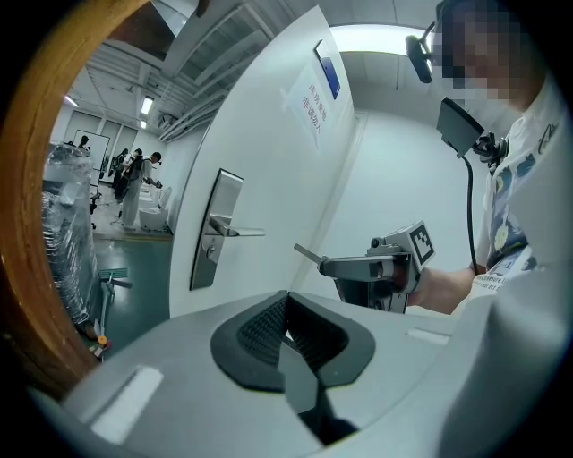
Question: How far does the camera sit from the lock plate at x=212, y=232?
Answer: 30.2 centimeters

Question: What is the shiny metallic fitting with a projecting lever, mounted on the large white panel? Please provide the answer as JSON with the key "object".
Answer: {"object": "door handle"}

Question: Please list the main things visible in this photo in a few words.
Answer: Door, door handle, paper sign, grippers, people, plastic-wrapped item

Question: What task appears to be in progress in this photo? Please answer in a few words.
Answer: Opening or closing a door with hand-held grippers

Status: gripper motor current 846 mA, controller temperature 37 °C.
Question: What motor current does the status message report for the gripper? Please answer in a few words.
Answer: 846 mA

